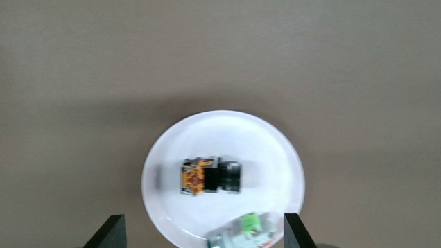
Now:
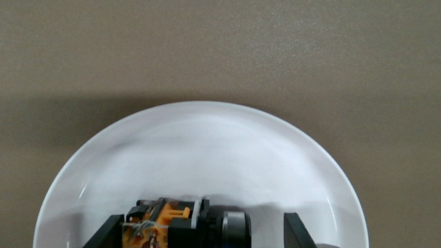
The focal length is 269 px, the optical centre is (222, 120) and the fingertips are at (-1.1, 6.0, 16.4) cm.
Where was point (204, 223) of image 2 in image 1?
[220, 166]
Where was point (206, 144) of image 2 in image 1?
[220, 130]
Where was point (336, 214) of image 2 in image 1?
[288, 163]
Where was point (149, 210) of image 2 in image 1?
[193, 162]
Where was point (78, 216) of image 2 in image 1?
[159, 165]
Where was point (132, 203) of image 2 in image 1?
[184, 159]
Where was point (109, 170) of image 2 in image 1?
[173, 144]
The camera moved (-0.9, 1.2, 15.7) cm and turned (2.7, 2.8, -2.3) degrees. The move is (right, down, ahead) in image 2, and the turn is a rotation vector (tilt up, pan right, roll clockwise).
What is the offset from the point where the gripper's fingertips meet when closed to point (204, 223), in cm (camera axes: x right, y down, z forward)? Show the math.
Match in image 1: (220, 166)
Lens distortion: small
Corrected for the turn = (220, 166) rotated by (-2.7, -2.8, 2.3) degrees = (205, 179)
Parallax in y = 179 − 223 = -44 px
Pixels from centre = 179 − 120 = 59 px
Depth = (focal length × move down − pixels from centre × move ahead) / parallax = (269 × 1.2 − 59 × 15.7) / (-44) = (322.8 − 926.3) / (-44) = -603.5 / (-44) = 13.7 cm
Right of the camera = (x − centre x) × depth / focal length = (204 − 222) × 13.7 / 269 = -0.9 cm
Down from the camera = (y − centre y) × depth / focal length = (223 − 120) × 13.7 / 269 = 5.2 cm
Offset = (right, down, depth) − fingertips = (-0.9, 5.2, 13.7) − (-1.1, 6.0, 16.4) = (0.2, -0.8, -2.7) cm
Between the fingers? maybe
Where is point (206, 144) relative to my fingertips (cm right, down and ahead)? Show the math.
Match in image 1: (220, 130)
Lens distortion: small
Corrected for the turn = (220, 130) rotated by (-2.7, -2.8, 2.3) degrees = (206, 142)
Parallax in y = 142 − 144 = -2 px, too small to triangulate
Estimated depth ≈ 15.1 cm
Right of the camera = (x − centre x) × depth / focal length = (206 − 222) × 15.1 / 269 = -0.9 cm
Down from the camera = (y − centre y) × depth / focal length = (144 − 120) × 15.1 / 269 = 1.3 cm
Offset = (right, down, depth) − fingertips = (-0.9, 1.3, 15.1) − (-1.1, 6.0, 16.4) = (0.2, -4.7, -1.3) cm
Between the fingers? no
